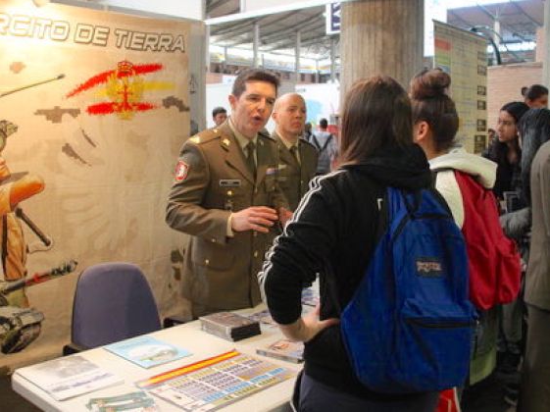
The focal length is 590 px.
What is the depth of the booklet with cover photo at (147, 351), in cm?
188.7
